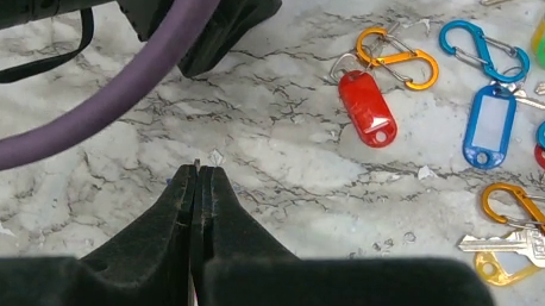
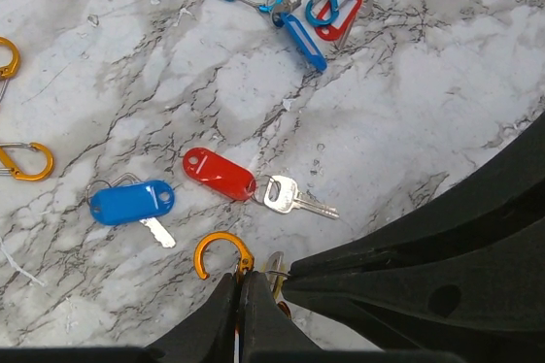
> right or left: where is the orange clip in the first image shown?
right
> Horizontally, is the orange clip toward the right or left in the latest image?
left
